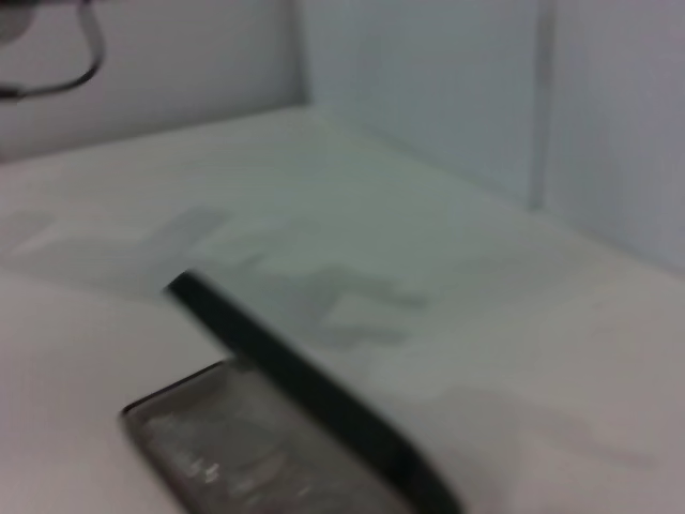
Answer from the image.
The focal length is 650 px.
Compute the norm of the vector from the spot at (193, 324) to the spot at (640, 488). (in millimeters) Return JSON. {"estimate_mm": 272}
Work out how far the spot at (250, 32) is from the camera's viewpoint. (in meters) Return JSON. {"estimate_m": 0.741}
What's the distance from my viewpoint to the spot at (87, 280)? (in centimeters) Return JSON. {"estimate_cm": 46.8}
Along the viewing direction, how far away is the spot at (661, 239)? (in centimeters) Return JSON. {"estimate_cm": 45.1}
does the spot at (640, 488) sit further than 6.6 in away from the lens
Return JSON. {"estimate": true}
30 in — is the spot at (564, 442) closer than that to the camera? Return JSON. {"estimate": true}
